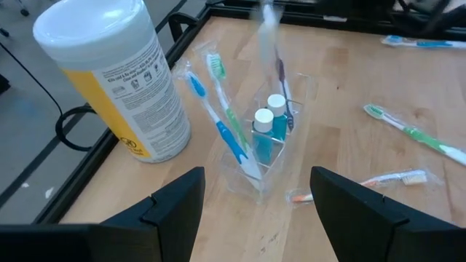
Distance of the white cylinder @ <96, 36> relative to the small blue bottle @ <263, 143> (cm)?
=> 20.3
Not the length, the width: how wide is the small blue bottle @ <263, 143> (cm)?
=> 2.3
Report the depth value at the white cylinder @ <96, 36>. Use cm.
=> 20.2
